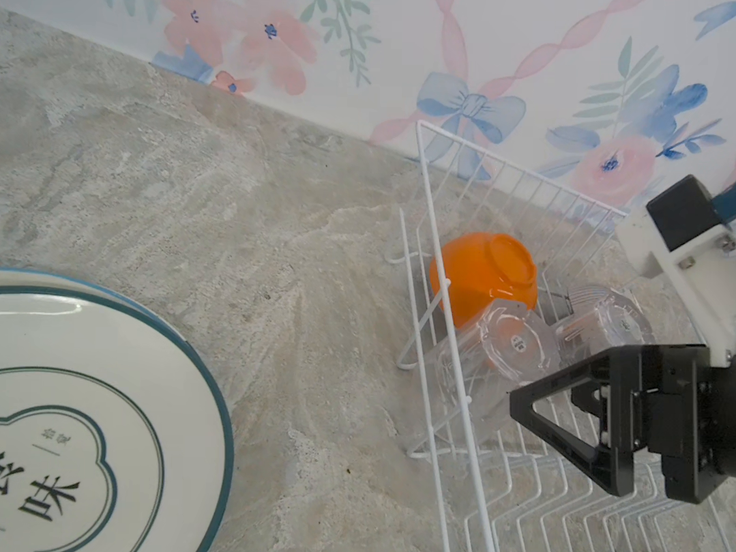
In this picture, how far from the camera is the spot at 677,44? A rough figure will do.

54 cm

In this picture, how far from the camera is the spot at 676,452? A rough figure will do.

19 cm

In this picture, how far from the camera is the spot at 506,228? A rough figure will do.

60 cm

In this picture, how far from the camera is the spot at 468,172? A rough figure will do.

65 cm

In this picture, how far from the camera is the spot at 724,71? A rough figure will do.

58 cm

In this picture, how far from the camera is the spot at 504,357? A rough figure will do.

30 cm

